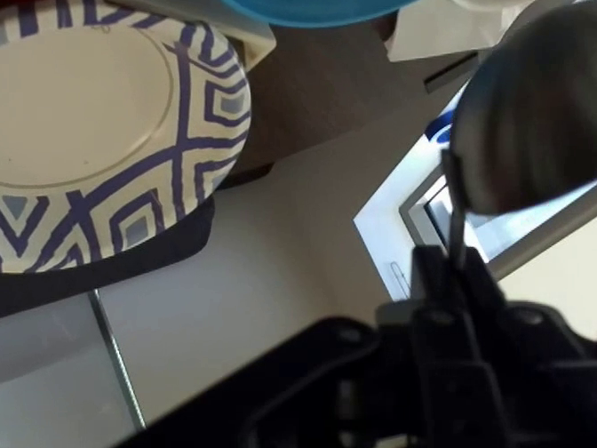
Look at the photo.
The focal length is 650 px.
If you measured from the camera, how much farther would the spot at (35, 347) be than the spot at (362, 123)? approximately 96.7 cm
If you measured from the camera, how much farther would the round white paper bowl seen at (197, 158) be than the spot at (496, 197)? approximately 16.5 cm
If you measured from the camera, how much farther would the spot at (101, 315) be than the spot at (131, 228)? approximately 127.7 cm
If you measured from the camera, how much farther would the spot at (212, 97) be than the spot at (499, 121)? approximately 14.2 cm
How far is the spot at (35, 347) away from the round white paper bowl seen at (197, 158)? approximately 139.1 cm
